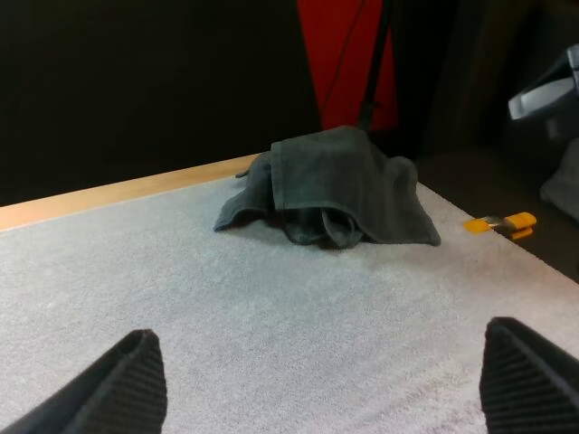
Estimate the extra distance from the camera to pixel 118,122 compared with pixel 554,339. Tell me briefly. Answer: Measured from the camera, pixel 118,122 sits behind pixel 554,339 by 44.1 cm.
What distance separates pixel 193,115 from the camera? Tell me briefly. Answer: From where the picture was taken, pixel 193,115 is about 116.4 cm away.
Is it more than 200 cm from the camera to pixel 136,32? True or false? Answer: False
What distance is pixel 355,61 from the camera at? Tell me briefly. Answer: Pixel 355,61 is at a depth of 141.6 cm.
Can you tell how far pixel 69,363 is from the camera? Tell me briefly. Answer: Relative to the camera, pixel 69,363 sits at a depth of 53.2 cm.
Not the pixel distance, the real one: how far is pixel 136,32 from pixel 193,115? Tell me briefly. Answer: The Euclidean distance from pixel 136,32 to pixel 193,115 measures 21.0 cm.
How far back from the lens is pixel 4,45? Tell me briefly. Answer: Looking through the camera, pixel 4,45 is about 89.4 cm away.
